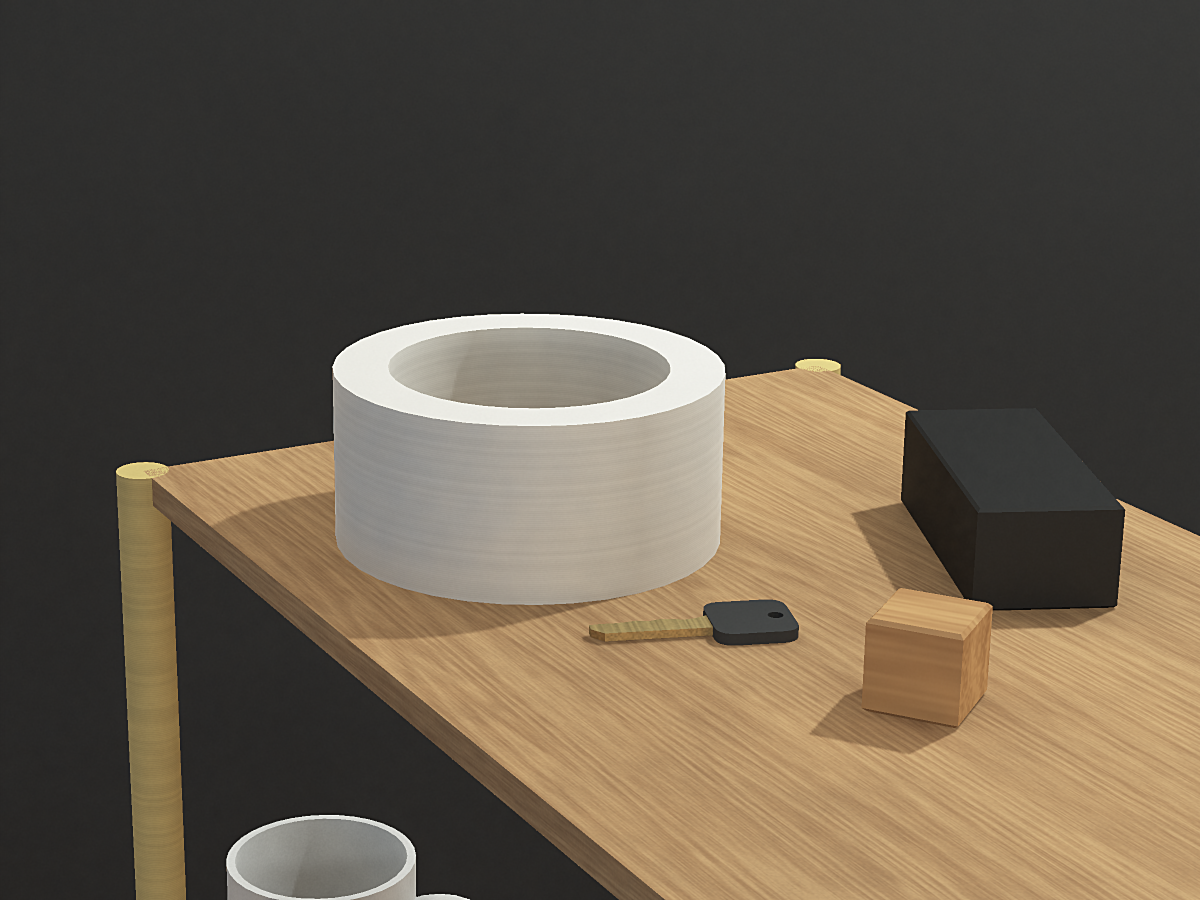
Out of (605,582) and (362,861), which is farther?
(362,861)

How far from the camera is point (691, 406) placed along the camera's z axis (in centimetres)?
66.0

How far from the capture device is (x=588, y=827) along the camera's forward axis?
1.759 feet

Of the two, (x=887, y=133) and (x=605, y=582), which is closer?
(x=605, y=582)

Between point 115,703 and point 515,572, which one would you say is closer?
point 515,572

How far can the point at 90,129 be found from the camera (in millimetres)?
1202

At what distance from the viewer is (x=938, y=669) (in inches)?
22.94

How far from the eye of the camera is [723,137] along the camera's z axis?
1210 millimetres

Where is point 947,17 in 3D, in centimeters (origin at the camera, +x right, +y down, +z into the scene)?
(16.2, -20.2, 119.4)

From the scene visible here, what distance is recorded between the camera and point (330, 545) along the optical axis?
0.693 metres

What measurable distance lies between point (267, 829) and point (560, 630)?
31.7 centimetres

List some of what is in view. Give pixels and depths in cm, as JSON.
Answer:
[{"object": "block", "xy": [926, 657], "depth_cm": 58.3}]

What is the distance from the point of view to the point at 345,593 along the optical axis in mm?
659

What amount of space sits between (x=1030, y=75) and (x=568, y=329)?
543mm

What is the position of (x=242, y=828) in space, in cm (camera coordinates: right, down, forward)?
(-18.4, 19.5, 131.9)

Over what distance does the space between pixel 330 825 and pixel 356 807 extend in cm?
39.0

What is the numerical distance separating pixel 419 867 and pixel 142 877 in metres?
0.552

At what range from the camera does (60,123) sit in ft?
3.941
